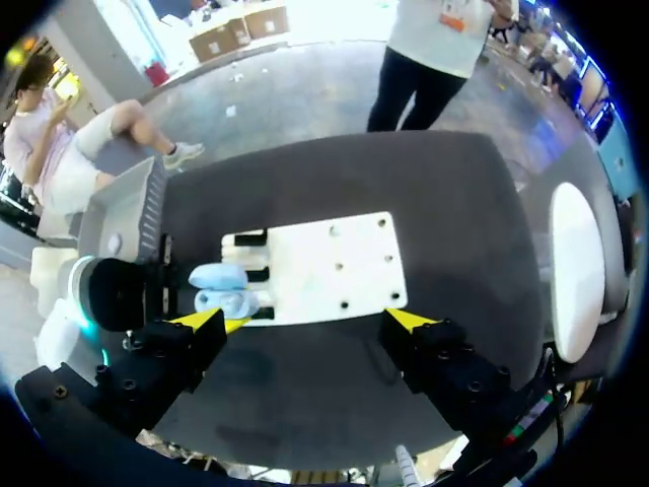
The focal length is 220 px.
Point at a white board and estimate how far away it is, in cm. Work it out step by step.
Position in the image: (337, 269)
Endpoints: (306, 223), (321, 321)
Size in the image = sqrt((321 - 306)**2 + (321 - 223)**2) = 99 px
Real size ~ 15.8 cm
Depth = focal length * real size / size in the image = 220 * 15.8 / 99 = 35.1 cm
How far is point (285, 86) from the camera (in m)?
1.544
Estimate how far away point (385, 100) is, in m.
0.791
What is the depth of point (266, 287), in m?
0.333
